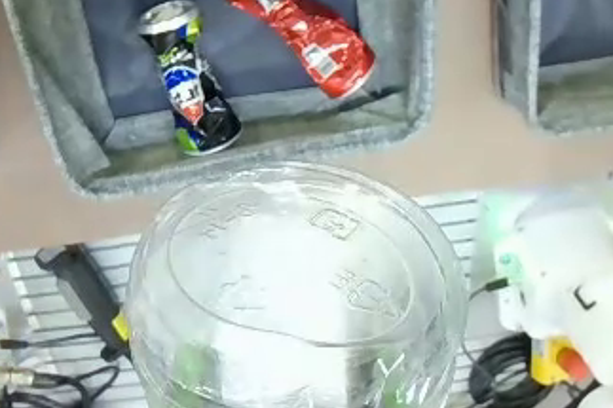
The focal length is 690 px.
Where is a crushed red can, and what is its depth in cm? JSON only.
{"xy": [336, 57], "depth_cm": 50.4}
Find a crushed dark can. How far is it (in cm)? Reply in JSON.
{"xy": [205, 120], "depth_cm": 51.5}
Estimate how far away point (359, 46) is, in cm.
50.0
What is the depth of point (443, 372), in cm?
9.9
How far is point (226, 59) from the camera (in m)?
0.542
